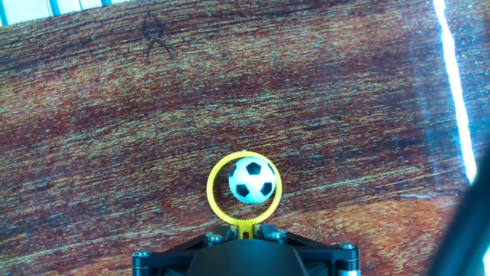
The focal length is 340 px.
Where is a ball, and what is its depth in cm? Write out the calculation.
Position in the image: (253, 175)
Edges: (228, 180), (276, 180)
Apparent size = 276 - 228 = 48 px
True size ≈ 3.4 cm
Depth = focal length × true size / apparent size = 340 × 3.4 / 48 = 24.1 cm
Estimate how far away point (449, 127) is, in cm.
28.1
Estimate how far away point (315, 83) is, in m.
0.273
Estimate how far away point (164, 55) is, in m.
0.265
